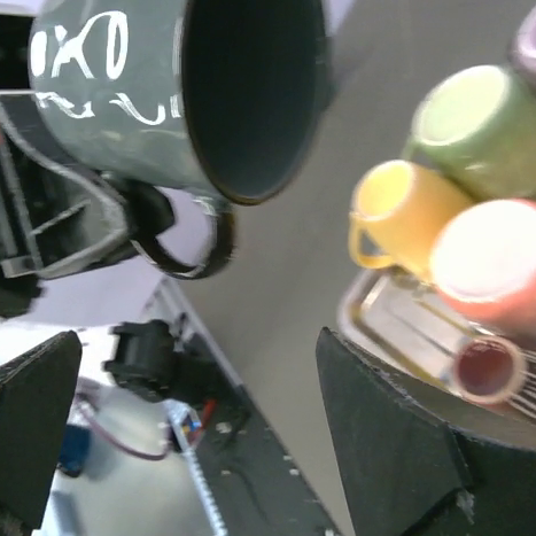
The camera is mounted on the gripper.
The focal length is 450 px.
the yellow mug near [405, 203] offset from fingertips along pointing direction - 18.2 cm
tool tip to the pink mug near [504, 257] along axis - 10.6 cm
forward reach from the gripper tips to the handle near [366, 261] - 21.8 cm
